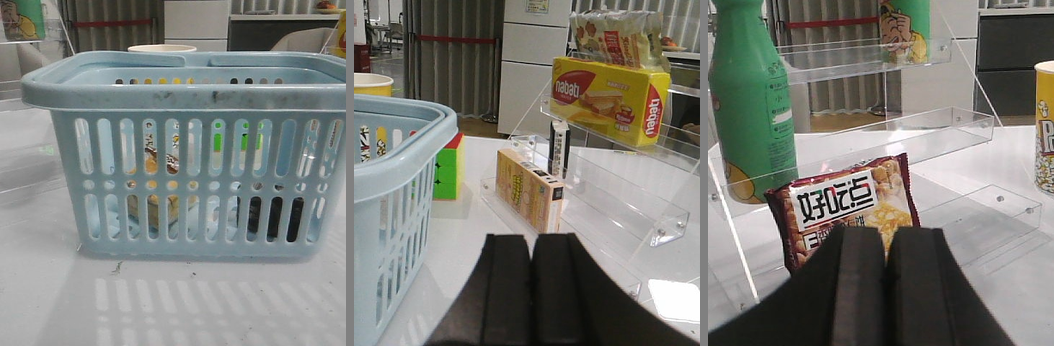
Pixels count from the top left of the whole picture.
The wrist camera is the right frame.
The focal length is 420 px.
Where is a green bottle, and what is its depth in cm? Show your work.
Location: (751, 103)
Edge pixels: (710, 91), (788, 83)
Span in the image = sqrt((788 - 710)^2 + (91 - 83)^2) = 78 px
Physical span: about 6.4 cm
Depth = focal length * physical span / span in the image = 420 * 6.4 / 78 = 34.5 cm
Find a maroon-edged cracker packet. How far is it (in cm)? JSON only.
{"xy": [845, 207], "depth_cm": 37.1}
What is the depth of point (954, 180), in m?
0.674
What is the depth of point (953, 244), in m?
0.496
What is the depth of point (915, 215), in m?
0.420
